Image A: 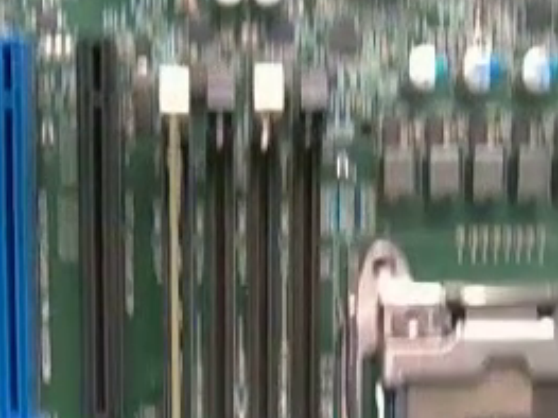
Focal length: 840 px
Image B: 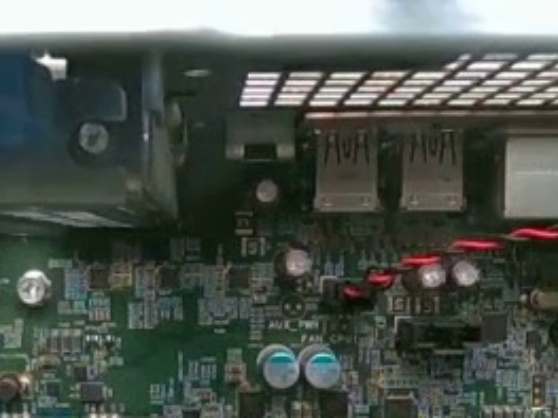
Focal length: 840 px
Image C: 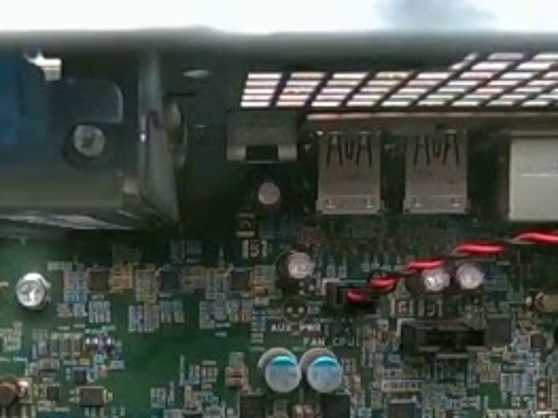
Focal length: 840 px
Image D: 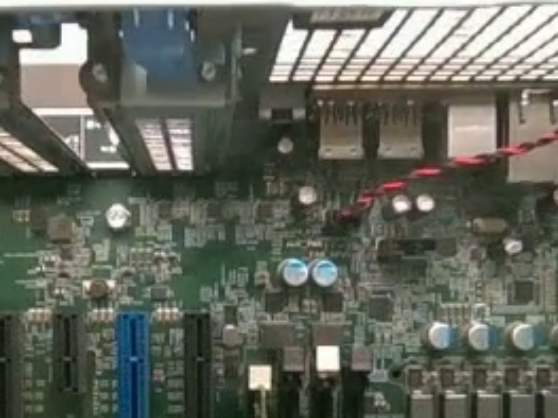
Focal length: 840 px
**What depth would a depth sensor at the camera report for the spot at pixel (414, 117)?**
roughly 25.9 centimetres

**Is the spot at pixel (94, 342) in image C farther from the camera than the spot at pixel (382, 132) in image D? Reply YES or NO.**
NO

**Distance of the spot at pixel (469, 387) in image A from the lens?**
roughly 20.2 centimetres

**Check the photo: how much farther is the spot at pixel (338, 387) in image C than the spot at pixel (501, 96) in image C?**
roughly 4.2 centimetres

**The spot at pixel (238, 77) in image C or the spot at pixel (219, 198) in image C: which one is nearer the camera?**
the spot at pixel (238, 77) in image C

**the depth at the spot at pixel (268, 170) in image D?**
roughly 27.0 centimetres

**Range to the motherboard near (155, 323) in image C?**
roughly 18.6 centimetres

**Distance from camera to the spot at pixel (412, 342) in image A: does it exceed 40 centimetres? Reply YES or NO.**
NO

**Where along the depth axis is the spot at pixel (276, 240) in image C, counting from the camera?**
roughly 18.9 centimetres

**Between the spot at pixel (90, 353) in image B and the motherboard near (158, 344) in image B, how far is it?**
roughly 1.6 centimetres

